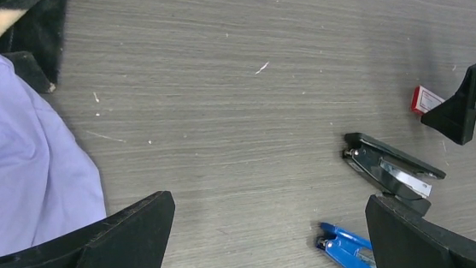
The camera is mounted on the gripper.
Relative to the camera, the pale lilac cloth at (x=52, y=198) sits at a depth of 11.5 in.
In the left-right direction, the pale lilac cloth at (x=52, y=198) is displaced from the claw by 7.6 in left.
